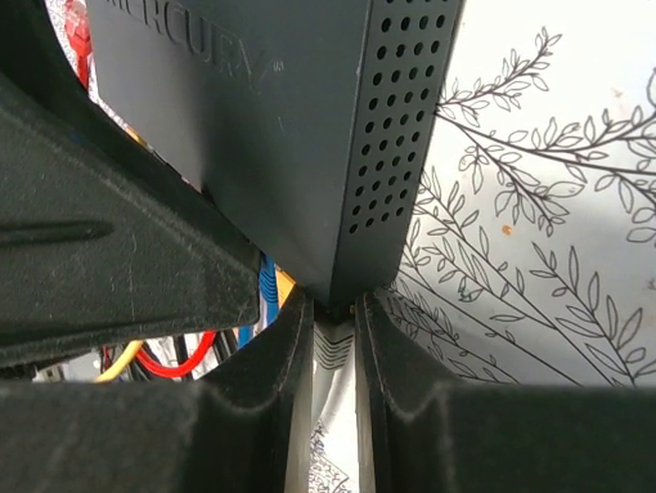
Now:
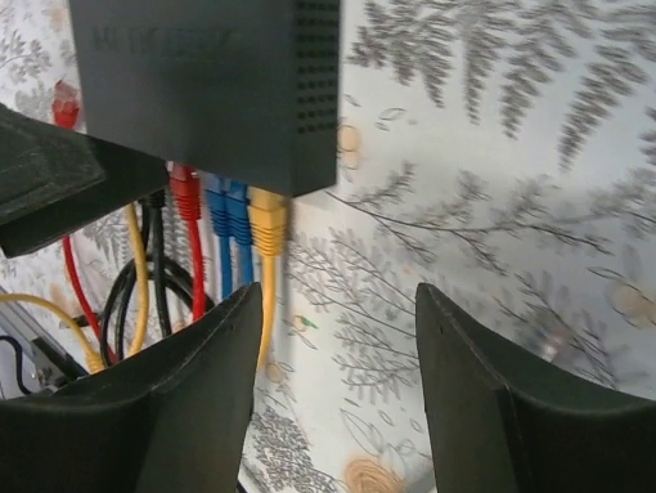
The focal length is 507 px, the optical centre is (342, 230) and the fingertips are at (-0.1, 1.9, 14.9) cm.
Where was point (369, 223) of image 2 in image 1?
[456, 143]
